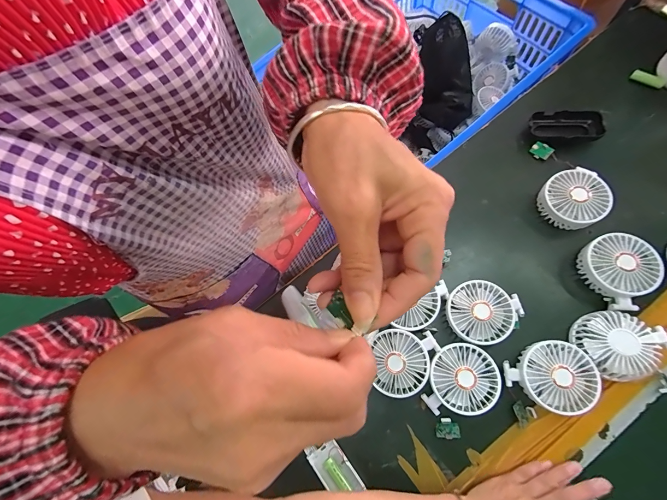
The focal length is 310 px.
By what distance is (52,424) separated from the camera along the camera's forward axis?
0.116 m

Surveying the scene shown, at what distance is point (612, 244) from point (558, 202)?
8.9cm

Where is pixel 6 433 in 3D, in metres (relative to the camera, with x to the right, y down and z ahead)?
(-0.123, 0.069, 0.115)

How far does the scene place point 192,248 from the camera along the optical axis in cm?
29.3

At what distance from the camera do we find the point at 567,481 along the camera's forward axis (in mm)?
349

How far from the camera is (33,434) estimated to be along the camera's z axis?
11.4cm

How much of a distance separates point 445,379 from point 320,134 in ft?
1.242

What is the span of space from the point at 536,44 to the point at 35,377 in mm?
995

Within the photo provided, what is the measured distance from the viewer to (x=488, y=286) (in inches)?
17.27

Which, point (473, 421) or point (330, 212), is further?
point (473, 421)

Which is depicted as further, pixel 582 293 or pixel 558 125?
pixel 558 125

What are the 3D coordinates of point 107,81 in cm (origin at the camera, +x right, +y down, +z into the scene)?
(-10.6, -7.9, 14.4)

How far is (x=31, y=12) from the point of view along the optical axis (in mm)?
108

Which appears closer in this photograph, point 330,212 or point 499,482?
point 330,212

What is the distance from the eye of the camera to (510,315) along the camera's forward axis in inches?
16.65

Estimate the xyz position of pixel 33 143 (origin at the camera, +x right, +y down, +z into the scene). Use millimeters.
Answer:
(-142, -50, 144)

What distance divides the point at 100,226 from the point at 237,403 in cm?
15.3

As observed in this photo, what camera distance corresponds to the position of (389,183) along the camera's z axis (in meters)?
0.150

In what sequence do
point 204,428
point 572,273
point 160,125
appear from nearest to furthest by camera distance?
point 204,428, point 160,125, point 572,273

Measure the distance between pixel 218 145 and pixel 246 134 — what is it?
0.031 metres

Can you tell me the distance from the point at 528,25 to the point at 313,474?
1.001 m

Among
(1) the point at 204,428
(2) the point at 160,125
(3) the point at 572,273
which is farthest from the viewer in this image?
(3) the point at 572,273

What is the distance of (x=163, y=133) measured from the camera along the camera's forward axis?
192mm
